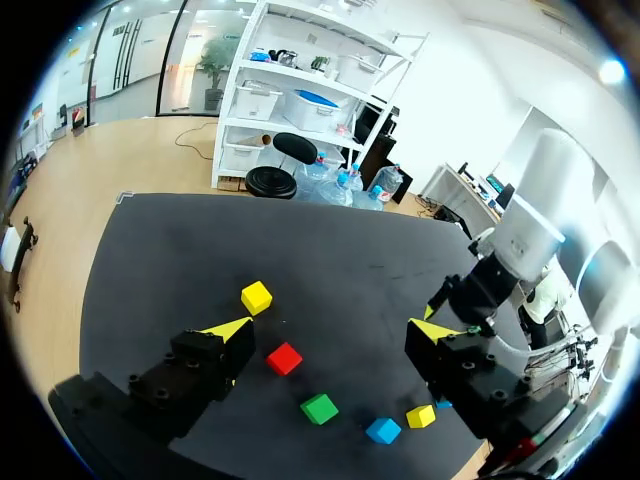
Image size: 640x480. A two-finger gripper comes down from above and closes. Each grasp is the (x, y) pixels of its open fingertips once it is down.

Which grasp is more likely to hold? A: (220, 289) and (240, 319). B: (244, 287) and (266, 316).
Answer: B

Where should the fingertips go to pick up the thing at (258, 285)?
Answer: [[235, 295], [275, 302]]

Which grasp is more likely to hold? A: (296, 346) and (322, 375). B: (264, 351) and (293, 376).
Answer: B

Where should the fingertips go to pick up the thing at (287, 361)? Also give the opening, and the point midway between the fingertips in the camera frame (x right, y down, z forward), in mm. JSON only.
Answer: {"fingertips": [[268, 345], [295, 375]], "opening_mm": 52, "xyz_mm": [-60, 147, 230]}

